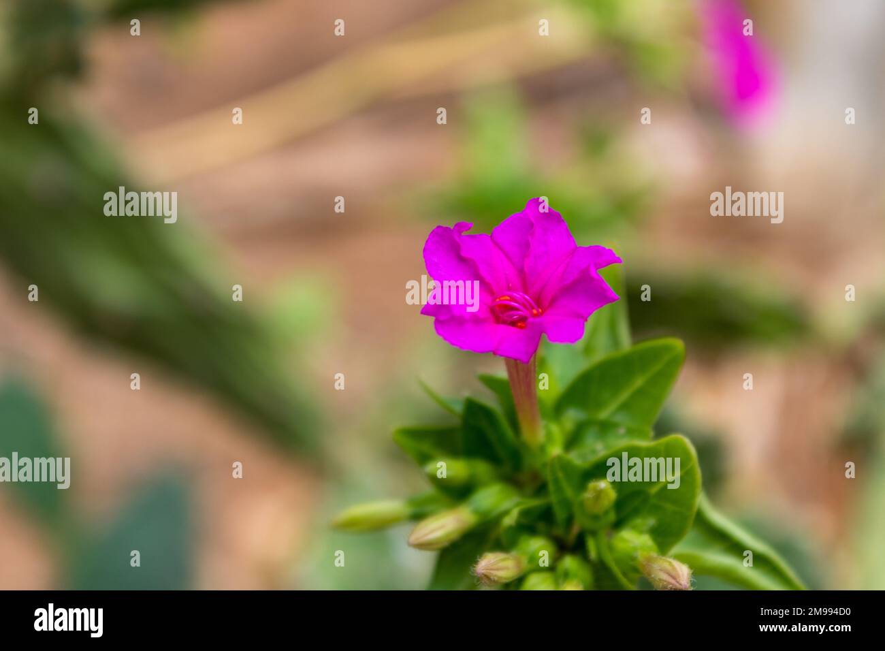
The green leaf near <729, 551> is how far from the pink flower near <517, 283>?
A. 0.14 metres
B. 0.09 metres
C. 0.06 metres
C.
Please tell me the depth of the pink flower near <517, 283> as seen from the camera.
A. 0.24 metres
B. 0.15 metres
A.
How far does the spot at <628, 488> lie from the point of view of this shot?
A. 0.06 metres
B. 0.12 metres
C. 0.25 metres
C.
Range to the green leaf near <729, 551>?
A. 0.25 metres
B. 0.48 metres
C. 1.70 metres
D. 0.90 metres
A.
